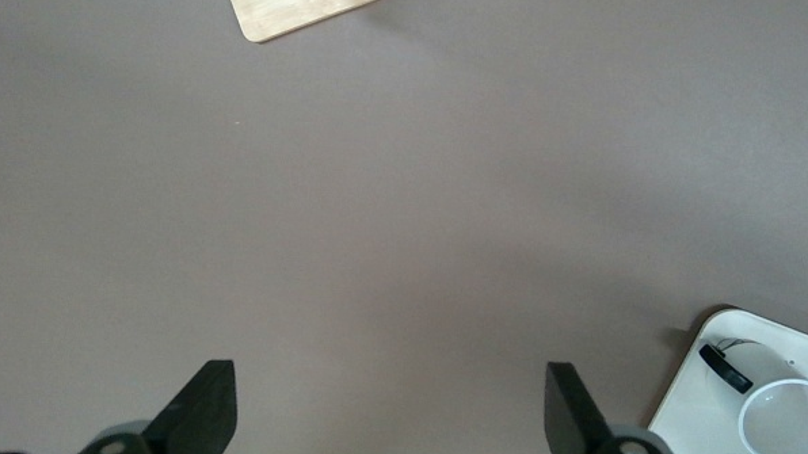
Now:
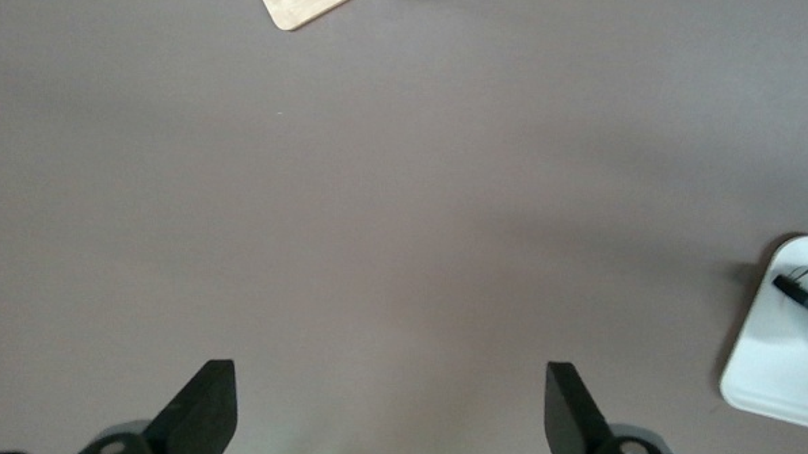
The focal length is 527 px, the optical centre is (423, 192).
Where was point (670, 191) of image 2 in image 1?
[612, 250]
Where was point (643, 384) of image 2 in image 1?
hidden
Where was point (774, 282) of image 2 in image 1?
[701, 351]
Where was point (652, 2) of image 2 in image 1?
[615, 65]
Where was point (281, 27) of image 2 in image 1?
[248, 38]
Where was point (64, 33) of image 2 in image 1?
[21, 10]
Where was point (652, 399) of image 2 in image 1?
hidden
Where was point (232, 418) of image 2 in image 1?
on the gripper
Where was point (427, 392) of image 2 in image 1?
[352, 423]
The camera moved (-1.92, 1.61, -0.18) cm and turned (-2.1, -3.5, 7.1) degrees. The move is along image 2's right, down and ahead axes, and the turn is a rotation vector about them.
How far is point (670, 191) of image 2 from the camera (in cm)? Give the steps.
In image 1: (612, 250)
Lens distortion: small
Without the rotation = (612, 250) rotated by (2.1, 3.5, -7.1) degrees = (653, 205)
Disparity in x = 653 − 670 = -17 px
Pixels from centre = 653 − 423 = 230 px
Depth = (focal length × move right − pixels from centre × move ahead) ÷ disparity = (527 × (-1.92) − 230 × (-0.18)) ÷ (-17) = (-1011.84 − (-41.4)) ÷ (-17) = -970.44 ÷ (-17) = 57.1 cm
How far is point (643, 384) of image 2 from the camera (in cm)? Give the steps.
In image 1: hidden, so can't triangulate
Estimated depth ≈ 63.4 cm
